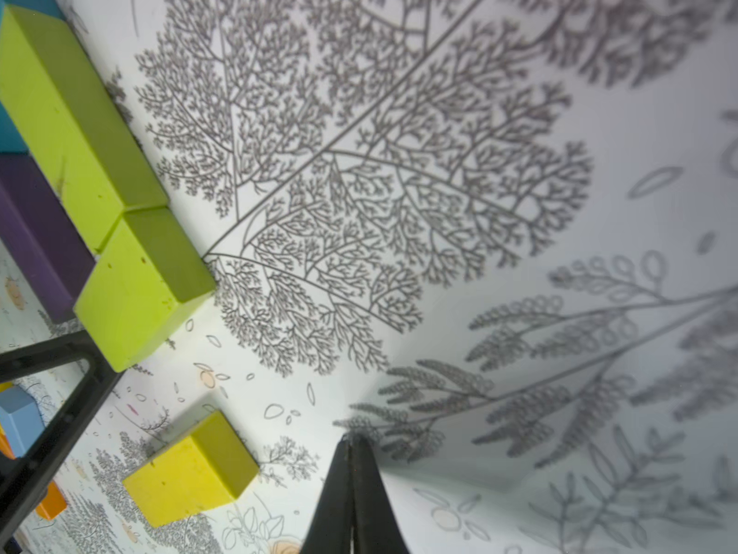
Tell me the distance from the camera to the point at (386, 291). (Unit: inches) 3.0 in
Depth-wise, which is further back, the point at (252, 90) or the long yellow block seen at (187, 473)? the long yellow block seen at (187, 473)
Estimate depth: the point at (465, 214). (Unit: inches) 2.6 in
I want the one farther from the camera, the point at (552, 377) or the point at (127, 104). the point at (127, 104)
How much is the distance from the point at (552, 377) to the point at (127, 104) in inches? 5.3 in
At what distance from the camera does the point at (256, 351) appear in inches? 4.0 in
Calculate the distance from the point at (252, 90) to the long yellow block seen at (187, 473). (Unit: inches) 5.2 in
